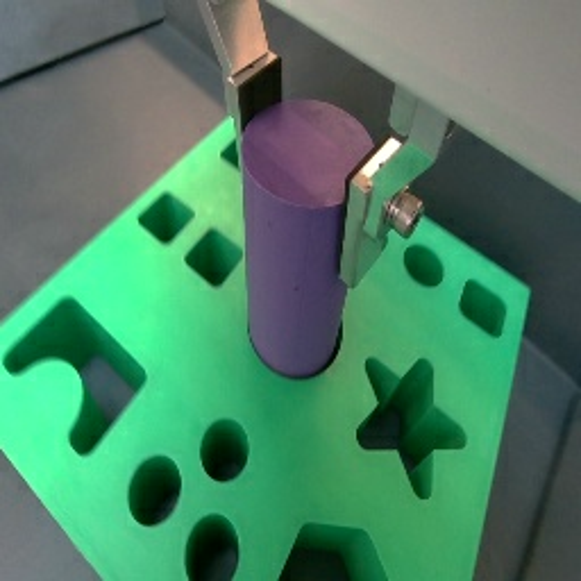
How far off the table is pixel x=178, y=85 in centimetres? Its height is 0.0 centimeters.
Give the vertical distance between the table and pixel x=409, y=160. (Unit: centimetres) Its height is 15.0 centimeters.
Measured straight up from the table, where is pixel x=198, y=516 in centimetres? Its height is 5.0 centimeters.
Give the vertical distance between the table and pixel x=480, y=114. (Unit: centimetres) Its height is 17.6 centimeters.
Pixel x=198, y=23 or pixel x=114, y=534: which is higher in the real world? Pixel x=114, y=534 is higher.
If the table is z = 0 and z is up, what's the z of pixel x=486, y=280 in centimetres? Its height is 4.8 centimeters.
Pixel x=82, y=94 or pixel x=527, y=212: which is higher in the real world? Pixel x=527, y=212 is higher.
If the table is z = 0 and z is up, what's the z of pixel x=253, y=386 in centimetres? Its height is 4.9 centimeters.
